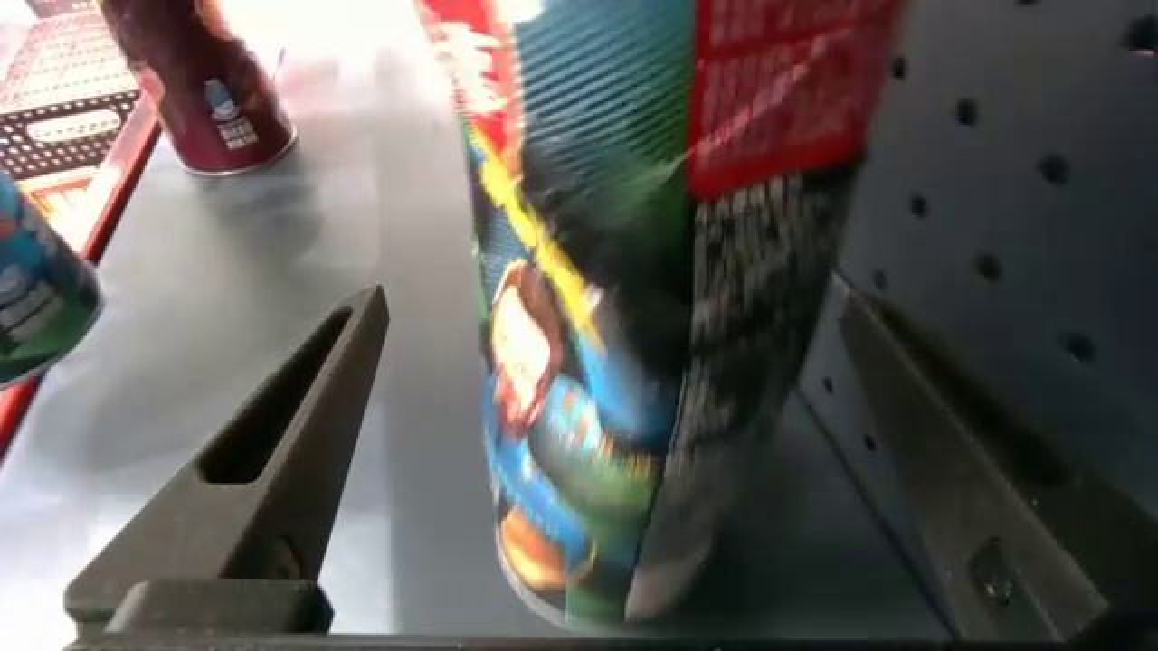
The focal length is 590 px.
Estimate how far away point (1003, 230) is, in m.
0.129
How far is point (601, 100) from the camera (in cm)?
6.8
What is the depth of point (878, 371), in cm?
10.6
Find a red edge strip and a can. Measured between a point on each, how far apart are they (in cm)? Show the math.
Red edge strip: pixel (114, 181), depth ~ 34.2 cm
Can: pixel (207, 84), depth ~ 30.4 cm
Offset in the image plane ~ 8.9 cm
Depth offset = 34.2 - 30.4 = 3.8 cm
Straight-line distance = sqrt(offset in the image plane**2 + depth offset**2) = sqrt(8.9**2 + 3.8**2) = 9.7 cm
